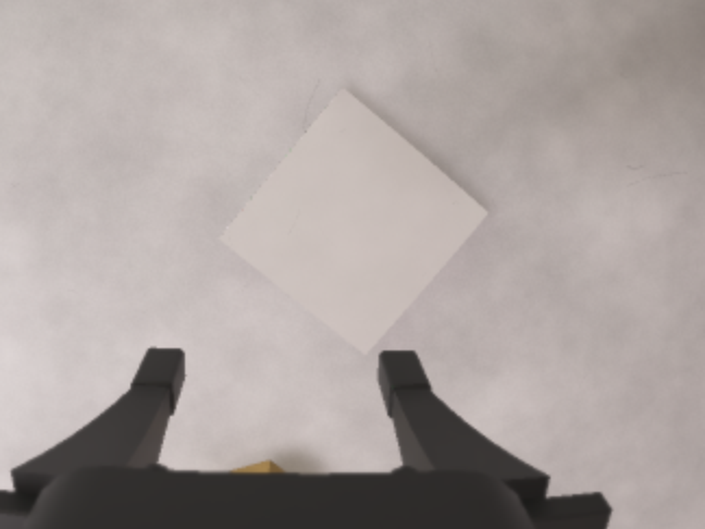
Input: Tell me the distance from the viewpoint to the tile at pixel (353, 223). [cm] Number only.
Output: 26.5
Input: Say the depth of pixel (625, 242). [cm] Number only.
Output: 28.0
Input: If I'm looking through this camera, how far away is pixel (634, 186)? [cm] Number only.
Output: 27.5
